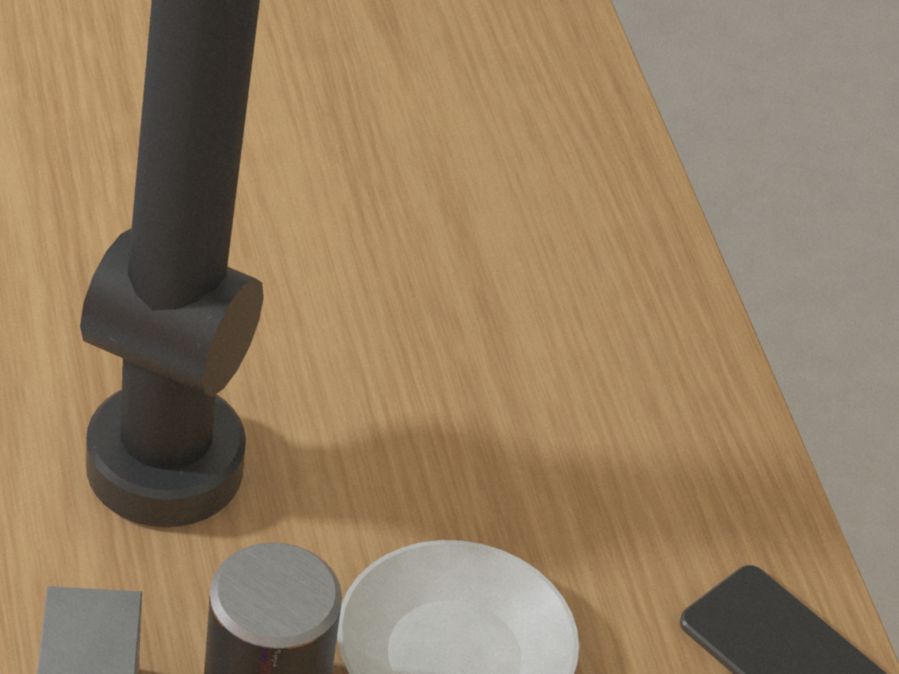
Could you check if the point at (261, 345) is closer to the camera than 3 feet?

No.

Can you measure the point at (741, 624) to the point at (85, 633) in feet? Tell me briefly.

Around 1.3 feet.

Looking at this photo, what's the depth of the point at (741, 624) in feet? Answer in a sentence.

I'd say 5.2 feet.

